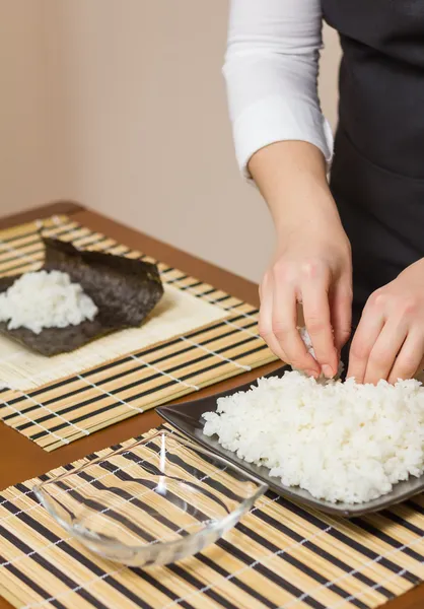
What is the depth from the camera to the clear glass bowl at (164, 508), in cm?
122.7
